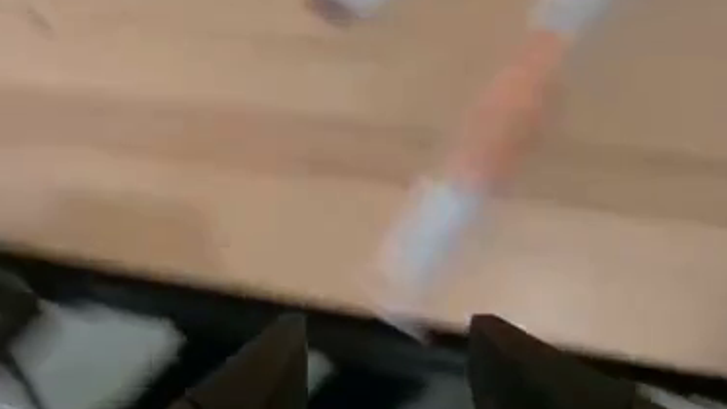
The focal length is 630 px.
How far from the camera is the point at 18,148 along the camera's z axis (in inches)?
11.10

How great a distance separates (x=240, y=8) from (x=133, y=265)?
15.2 centimetres

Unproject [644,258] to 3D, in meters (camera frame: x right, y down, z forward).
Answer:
(0.096, 0.019, 0.221)

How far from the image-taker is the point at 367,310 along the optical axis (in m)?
0.277

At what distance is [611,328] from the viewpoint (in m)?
0.243

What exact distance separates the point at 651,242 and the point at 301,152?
4.99 inches

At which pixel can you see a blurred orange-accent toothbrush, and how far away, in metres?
[505, 113], 0.206 metres

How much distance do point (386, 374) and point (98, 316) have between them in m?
0.159

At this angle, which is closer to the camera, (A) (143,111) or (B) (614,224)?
(B) (614,224)

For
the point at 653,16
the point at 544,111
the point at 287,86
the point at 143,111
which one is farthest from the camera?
the point at 143,111

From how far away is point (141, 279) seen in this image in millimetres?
309

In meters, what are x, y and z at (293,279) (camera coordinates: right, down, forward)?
(-0.031, 0.033, 0.279)

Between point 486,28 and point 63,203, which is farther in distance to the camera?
point 63,203

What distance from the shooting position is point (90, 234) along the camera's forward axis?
303mm

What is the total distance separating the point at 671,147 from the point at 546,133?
3.7cm

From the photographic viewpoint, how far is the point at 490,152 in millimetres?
215

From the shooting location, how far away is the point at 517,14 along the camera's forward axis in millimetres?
188

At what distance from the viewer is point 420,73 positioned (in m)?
0.207
